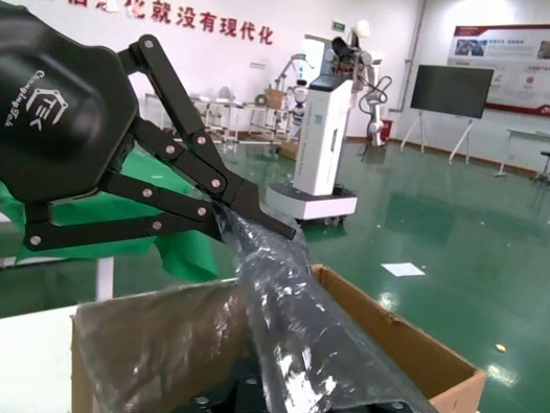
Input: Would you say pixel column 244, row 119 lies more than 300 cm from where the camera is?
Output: Yes
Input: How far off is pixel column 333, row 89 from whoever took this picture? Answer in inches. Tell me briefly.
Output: The depth of pixel column 333, row 89 is 119.6 in.
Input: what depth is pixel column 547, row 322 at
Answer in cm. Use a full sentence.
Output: The range from the camera to pixel column 547, row 322 is 233.6 cm.
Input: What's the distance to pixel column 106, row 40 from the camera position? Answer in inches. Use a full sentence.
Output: The camera sees pixel column 106, row 40 at a depth of 225.9 in.
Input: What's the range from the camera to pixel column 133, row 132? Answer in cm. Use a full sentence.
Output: Pixel column 133, row 132 lies at roughly 20.4 cm from the camera.
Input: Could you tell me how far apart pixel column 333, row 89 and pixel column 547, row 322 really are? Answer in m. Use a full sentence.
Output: The actual distance between pixel column 333, row 89 and pixel column 547, row 322 is close to 2.031 m.
